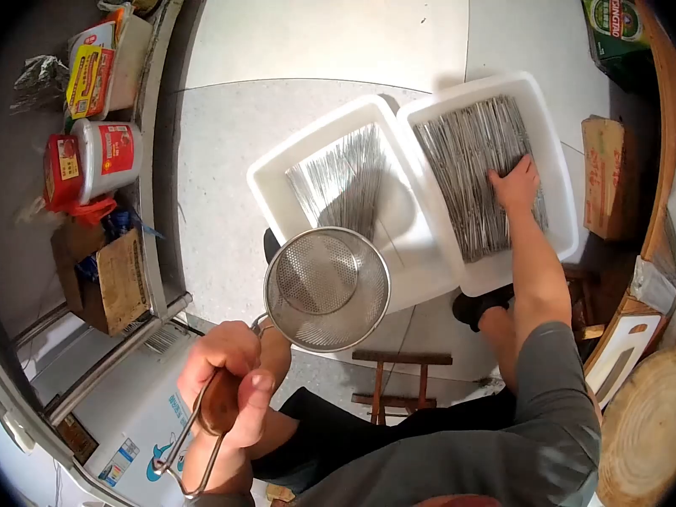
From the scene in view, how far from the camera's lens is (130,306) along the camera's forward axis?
561 mm

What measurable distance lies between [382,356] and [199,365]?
68.3 centimetres

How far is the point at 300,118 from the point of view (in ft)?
1.798

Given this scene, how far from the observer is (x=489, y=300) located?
0.537m

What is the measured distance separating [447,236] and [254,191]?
0.398 metres

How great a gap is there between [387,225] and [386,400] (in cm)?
59.6

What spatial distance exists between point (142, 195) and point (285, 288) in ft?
1.597

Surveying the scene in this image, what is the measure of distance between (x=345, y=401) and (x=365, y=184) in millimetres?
762

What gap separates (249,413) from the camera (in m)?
0.139

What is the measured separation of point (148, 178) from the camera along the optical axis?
0.541m

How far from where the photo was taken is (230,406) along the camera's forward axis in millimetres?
137

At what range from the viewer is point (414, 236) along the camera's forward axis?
593 mm

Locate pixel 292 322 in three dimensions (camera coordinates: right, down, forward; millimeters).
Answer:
(-81, 121, 446)

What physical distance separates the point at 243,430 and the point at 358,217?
52.2cm

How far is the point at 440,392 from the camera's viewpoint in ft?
2.577

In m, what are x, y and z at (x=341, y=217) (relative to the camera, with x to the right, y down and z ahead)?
(0.007, -0.085, 0.615)

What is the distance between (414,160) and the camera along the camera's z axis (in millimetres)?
428

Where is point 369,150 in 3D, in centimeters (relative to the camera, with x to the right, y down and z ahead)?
(7.0, -23.1, 54.5)
